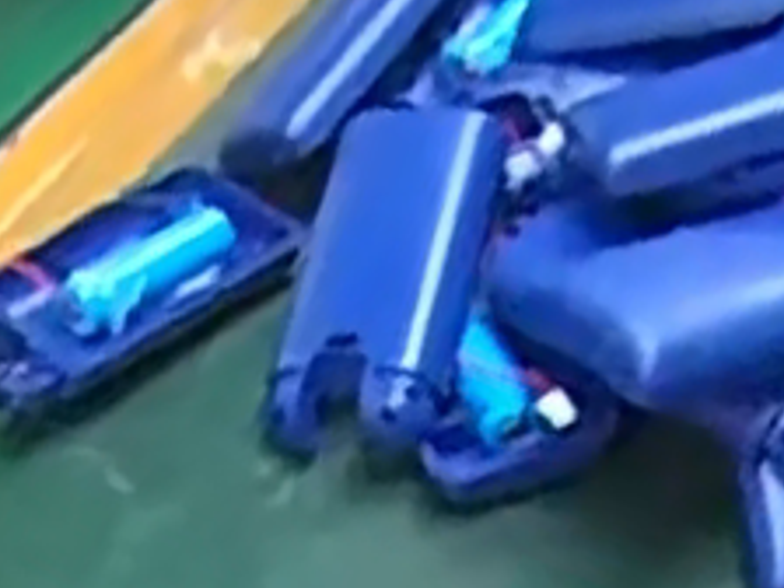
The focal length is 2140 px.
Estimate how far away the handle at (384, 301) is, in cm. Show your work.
Opposite edges: (400, 105), (311, 453)
Real size ≈ 8.7 cm
Size in the image = √((400 - 311)² + (453 - 105)²) = 359 px
Depth = focal length · real size / size in the image = 2140 · 8.7 / 359 = 51.9 cm
